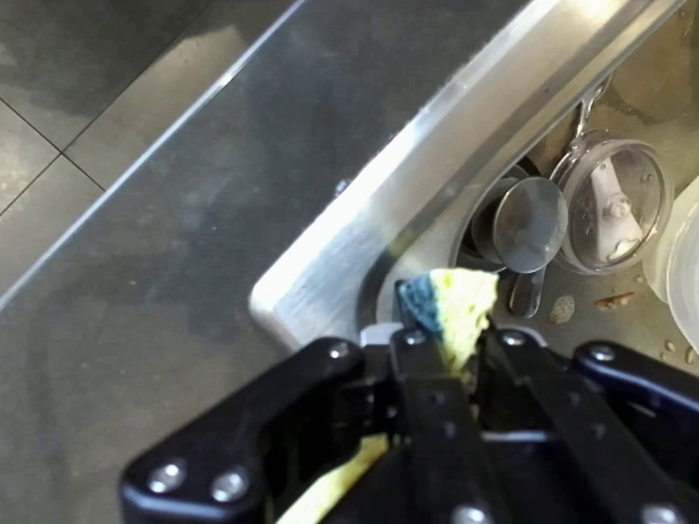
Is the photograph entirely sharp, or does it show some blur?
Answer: The photograph shows some blur and is somewhat soft overall.
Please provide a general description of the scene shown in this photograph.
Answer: A black gripper holds a yellow and blue sponge near the corner of a metal sink set into a dark grey counter. Inside the sink are a round transparent container, metal items and part of a whitish object. A tiled floor is visible beyond the edge of the counter.
From this vantage point, how far off is the sponge seen at (465, 306)? [centimeters] Use a full sentence.
Answer: The depth at the sponge seen at (465, 306) is 14.5cm.
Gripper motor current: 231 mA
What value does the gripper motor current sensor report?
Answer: The gripper motor current sensor reports 231 mA.
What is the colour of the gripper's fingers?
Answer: Black
